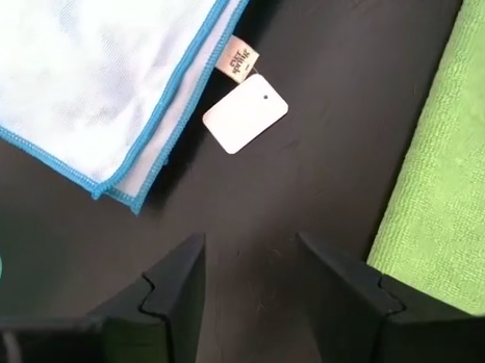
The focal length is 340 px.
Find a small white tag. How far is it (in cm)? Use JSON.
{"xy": [240, 56], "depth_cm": 22.9}
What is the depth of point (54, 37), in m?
0.21
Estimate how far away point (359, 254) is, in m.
0.20
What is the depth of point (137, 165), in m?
0.20
